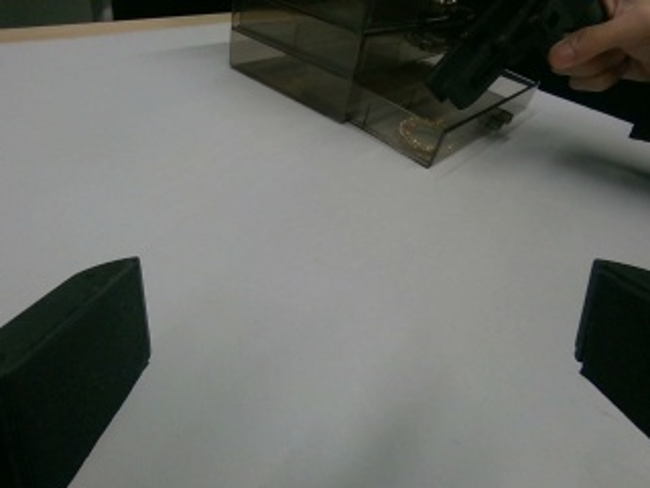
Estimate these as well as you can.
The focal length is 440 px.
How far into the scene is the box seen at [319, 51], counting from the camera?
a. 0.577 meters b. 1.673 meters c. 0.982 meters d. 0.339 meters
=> d.
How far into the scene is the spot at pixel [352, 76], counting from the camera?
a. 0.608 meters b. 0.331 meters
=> b.
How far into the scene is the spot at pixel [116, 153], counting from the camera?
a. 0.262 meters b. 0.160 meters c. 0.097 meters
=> a.
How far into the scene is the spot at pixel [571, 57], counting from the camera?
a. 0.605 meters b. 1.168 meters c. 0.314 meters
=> c.
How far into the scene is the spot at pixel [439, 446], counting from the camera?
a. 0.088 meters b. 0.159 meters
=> b.
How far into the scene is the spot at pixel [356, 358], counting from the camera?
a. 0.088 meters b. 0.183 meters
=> b.
